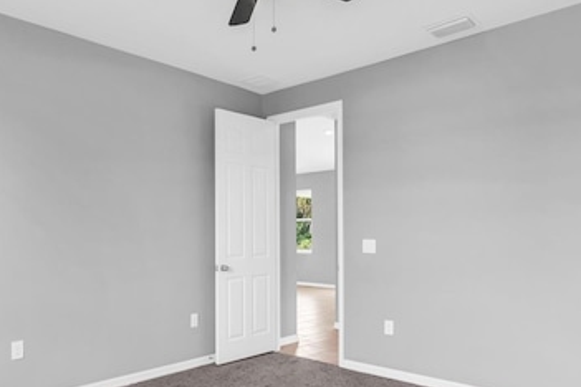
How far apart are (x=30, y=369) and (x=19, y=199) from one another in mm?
1190

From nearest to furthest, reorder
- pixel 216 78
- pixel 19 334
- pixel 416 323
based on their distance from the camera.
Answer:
pixel 19 334 → pixel 416 323 → pixel 216 78

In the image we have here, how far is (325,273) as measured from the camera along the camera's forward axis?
36.6ft

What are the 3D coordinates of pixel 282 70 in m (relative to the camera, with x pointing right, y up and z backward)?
(-0.10, 1.12, -4.51)

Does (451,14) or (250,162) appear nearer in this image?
(451,14)

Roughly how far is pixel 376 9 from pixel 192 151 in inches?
78.4

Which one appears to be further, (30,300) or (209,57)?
(209,57)

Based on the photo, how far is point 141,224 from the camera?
154 inches

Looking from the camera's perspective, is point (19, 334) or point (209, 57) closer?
point (19, 334)

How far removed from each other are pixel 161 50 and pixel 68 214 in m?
1.53

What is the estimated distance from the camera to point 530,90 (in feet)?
11.8

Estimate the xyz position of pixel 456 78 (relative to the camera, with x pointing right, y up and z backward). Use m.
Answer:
(1.26, 0.87, -3.93)

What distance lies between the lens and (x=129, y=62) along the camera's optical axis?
394 cm

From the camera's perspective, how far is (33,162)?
3234 mm

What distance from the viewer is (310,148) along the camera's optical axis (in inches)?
350

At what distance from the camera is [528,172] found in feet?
11.7

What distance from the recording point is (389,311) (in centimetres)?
412

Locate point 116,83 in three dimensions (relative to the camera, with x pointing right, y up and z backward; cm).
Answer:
(-142, 88, -382)

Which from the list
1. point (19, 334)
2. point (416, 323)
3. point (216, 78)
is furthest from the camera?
point (216, 78)

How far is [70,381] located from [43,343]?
371 millimetres

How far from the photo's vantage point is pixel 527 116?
359 centimetres

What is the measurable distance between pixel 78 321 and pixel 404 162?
2.90 metres

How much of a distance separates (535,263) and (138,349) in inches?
120
